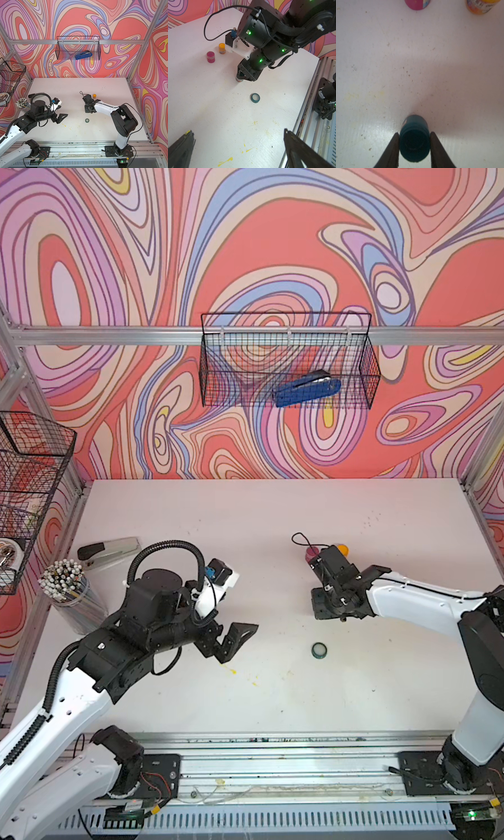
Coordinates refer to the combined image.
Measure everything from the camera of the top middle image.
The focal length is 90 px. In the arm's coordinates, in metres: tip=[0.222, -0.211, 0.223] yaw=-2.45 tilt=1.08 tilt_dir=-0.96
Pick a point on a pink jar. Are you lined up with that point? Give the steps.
Pink jar: pixel (210, 57)
Where the gripper would land if it went straight down: (226, 146)
Error right in the image ≈ -0.086 m
Error up in the image ≈ 0.288 m
Image right, in the arm's axes = (cos(yaw), sin(yaw)) = (cos(-2.45), sin(-2.45)) = (-0.770, -0.638)
Image up, in the arm's axes = (-sin(yaw), cos(yaw)) = (0.638, -0.770)
Move = error right × image right + error up × image up = -0.086 × (-0.770, -0.638) + 0.288 × (0.638, -0.770) = (0.250, -0.167) m
Target = tip + move = (0.222, -0.211) + (0.250, -0.167) = (0.472, -0.378) m
Distance to move = √(0.250² + (-0.167)²) = 0.301 m
Lined up (within 0.02 m)? 0.301 ≥ 0.02, so no
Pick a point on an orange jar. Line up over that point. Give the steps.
Orange jar: pixel (221, 48)
Where the gripper would land if it went straight down: (226, 146)
Error right in the image ≈ -0.048 m
Error up in the image ≈ 0.348 m
Image right, in the arm's axes = (cos(yaw), sin(yaw)) = (cos(-2.45), sin(-2.45)) = (-0.770, -0.638)
Image up, in the arm's axes = (-sin(yaw), cos(yaw)) = (0.638, -0.770)
Move = error right × image right + error up × image up = -0.048 × (-0.770, -0.638) + 0.348 × (0.638, -0.770) = (0.259, -0.237) m
Target = tip + move = (0.222, -0.211) + (0.259, -0.237) = (0.481, -0.448) m
Distance to move = √(0.259² + (-0.237)²) = 0.351 m
Lined up already (within 0.02 m)? 0.351 ≥ 0.02, so no
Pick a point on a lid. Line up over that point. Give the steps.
Lid: pixel (255, 98)
Where the gripper would land if it went straight down: (226, 146)
Error right in the image ≈ 0.099 m
Error up in the image ≈ 0.144 m
Image right, in the arm's axes = (cos(yaw), sin(yaw)) = (cos(-2.45), sin(-2.45)) = (-0.770, -0.638)
Image up, in the arm's axes = (-sin(yaw), cos(yaw)) = (0.638, -0.770)
Move = error right × image right + error up × image up = 0.099 × (-0.770, -0.638) + 0.144 × (0.638, -0.770) = (0.016, -0.174) m
Target = tip + move = (0.222, -0.211) + (0.016, -0.174) = (0.238, -0.385) m
Distance to move = √(0.016² + (-0.174)²) = 0.175 m
Lined up already (within 0.02 m)? 0.175 ≥ 0.02, so no
